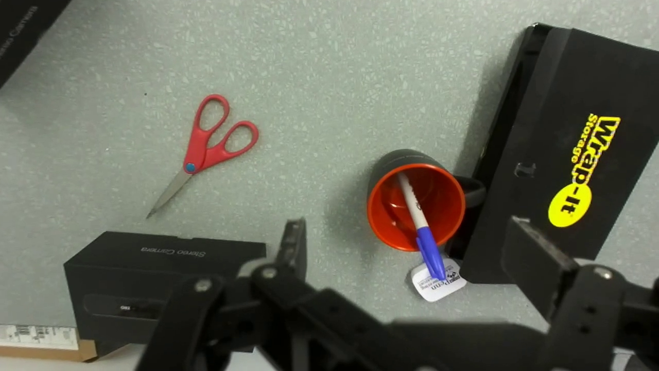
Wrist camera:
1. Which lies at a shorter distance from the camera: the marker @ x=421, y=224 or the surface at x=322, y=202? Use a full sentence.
Measured from the camera, the closer of the marker @ x=421, y=224 and the surface at x=322, y=202 is the marker @ x=421, y=224.
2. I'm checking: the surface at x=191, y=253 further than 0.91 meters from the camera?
No.
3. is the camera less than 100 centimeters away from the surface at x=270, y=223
Yes.
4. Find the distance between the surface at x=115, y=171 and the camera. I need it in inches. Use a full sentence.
The camera is separated from the surface at x=115, y=171 by 17.3 inches.
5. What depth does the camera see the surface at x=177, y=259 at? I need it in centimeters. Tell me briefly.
The depth of the surface at x=177, y=259 is 41.5 centimeters.
